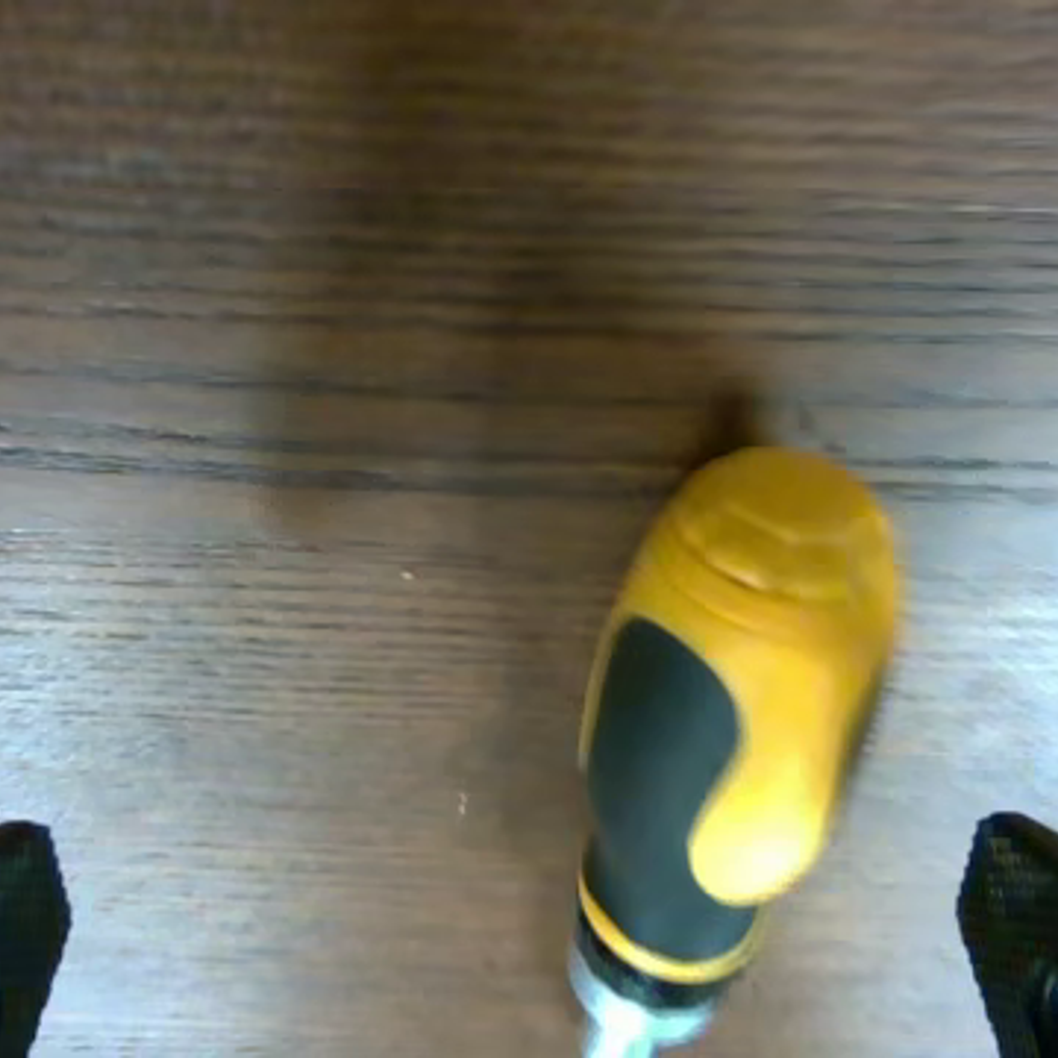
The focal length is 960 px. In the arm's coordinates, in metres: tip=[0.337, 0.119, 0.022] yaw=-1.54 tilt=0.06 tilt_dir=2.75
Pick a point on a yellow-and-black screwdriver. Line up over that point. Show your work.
Yellow-and-black screwdriver: pixel (747, 636)
Going straight down, the gripper lands at: (522, 657)
Error right in the image ≈ 0.022 m
Error up in the image ≈ 0.024 m
Image right, in the arm's axes = (cos(yaw), sin(yaw)) = (cos(-1.54), sin(-1.54)) = (0.031, -1.000)
Image up, in the arm's axes = (-sin(yaw), cos(yaw)) = (1.000, 0.031)
Move = error right × image right + error up × image up = 0.022 × (0.031, -1.000) + 0.024 × (1.000, 0.031) = (0.025, -0.021) m
New position = tip + move = (0.337, 0.119) + (0.025, -0.021) = (0.362, 0.098) m
Distance to move = √(0.025² + (-0.021)²) = 0.033 m
Lined up to begin with (within 0.02 m)? 0.033 ≥ 0.02, so no
